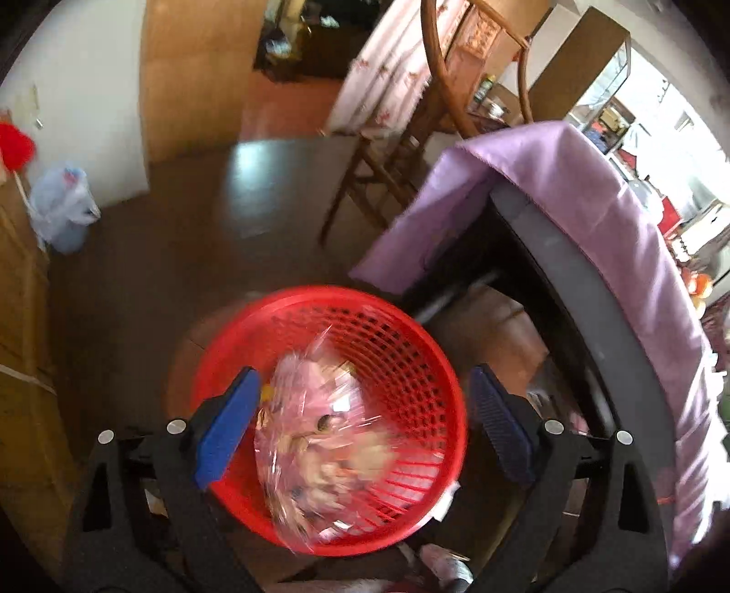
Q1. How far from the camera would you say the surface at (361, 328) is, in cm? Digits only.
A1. 25.2

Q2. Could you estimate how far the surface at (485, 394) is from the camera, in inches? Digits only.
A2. 3.7

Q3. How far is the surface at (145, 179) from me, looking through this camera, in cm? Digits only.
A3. 77.8

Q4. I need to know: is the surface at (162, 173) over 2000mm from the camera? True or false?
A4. false

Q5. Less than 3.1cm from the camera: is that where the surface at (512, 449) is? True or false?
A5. false

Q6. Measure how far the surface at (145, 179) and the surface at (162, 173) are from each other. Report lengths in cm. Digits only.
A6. 14.9

